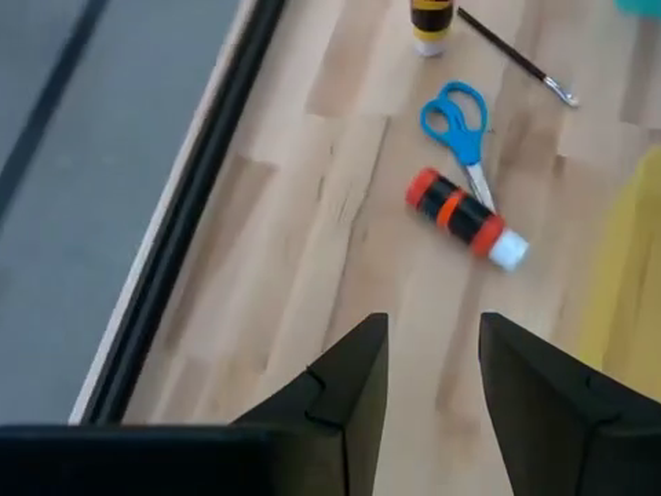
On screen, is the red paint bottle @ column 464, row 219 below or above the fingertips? The red paint bottle @ column 464, row 219 appears above the fingertips in the image.
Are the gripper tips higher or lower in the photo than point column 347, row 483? In the photo, the gripper tips appear higher than point column 347, row 483.
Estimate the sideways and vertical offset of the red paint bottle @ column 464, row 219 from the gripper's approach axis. Move the gripper 4.0 cm to the right and 3.5 cm down.
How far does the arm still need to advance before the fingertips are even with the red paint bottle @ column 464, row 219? 22.4 cm or so.
